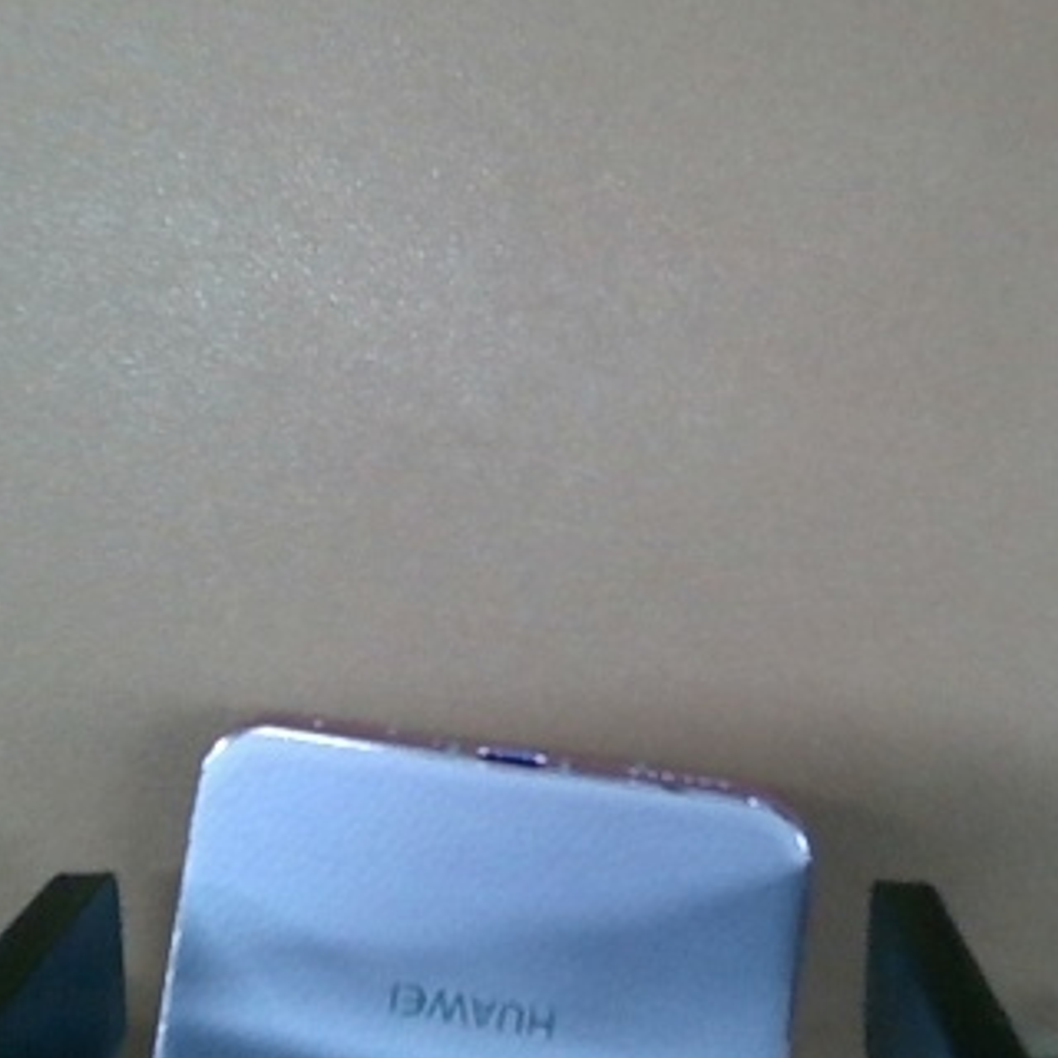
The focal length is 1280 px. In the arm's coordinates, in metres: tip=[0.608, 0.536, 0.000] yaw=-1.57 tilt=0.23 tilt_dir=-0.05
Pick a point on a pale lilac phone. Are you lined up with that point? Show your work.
Pale lilac phone: pixel (484, 1006)
Going straight down, the gripper lands at: (506, 913)
Offset right in the image ≈ -0.002 m
Offset up in the image ≈ -0.007 m
Image right, in the arm's axes = (cos(yaw), sin(yaw)) = (cos(-1.57), sin(-1.57)) = (0.001, -1.000)
Image up, in the arm's axes = (-sin(yaw), cos(yaw)) = (1.000, 0.001)
Move = offset right × image right + offset up × image up = -0.002 × (0.001, -1.000) + (-0.007) × (1.000, 0.001) = (-0.007, 0.002) m
New position = tip + move = (0.608, 0.536) + (-0.007, 0.002) = (0.601, 0.538) m
Length of the move = √((-0.007)² + 0.002²) = 0.007 m
Lined up (within 0.02 m)? 0.007 < 0.02, so yes
